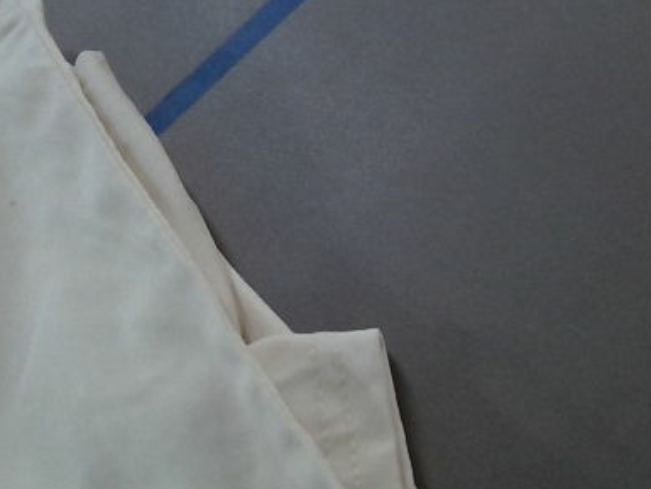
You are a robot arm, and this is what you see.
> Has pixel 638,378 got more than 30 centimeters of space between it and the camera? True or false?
False
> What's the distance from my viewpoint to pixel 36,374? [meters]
0.226 meters
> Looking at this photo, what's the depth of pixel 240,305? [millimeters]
230 millimeters
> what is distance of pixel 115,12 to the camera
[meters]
0.286 meters
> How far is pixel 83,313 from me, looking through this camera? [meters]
0.227 meters
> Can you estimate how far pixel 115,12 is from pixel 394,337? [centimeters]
16.2 centimeters
